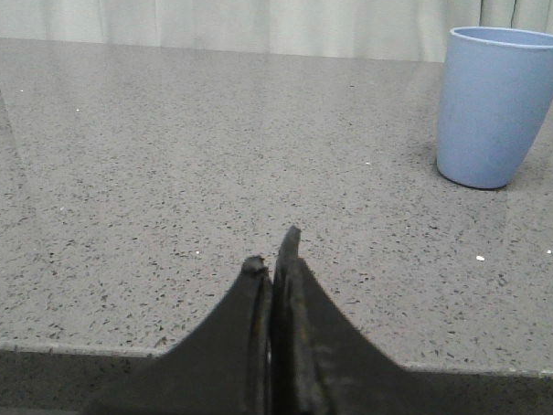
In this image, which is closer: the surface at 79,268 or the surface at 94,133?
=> surface at 79,268
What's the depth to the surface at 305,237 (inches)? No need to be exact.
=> 11
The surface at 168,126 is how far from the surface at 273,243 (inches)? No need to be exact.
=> 8
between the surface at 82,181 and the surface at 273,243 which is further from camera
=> surface at 82,181
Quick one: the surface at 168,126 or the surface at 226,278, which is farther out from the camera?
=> surface at 168,126
